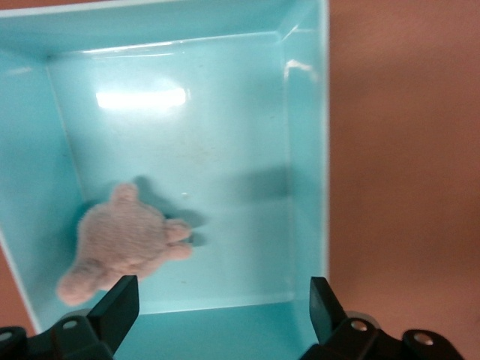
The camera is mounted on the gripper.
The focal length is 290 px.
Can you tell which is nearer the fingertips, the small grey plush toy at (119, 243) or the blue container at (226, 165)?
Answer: The small grey plush toy is the nearer one.
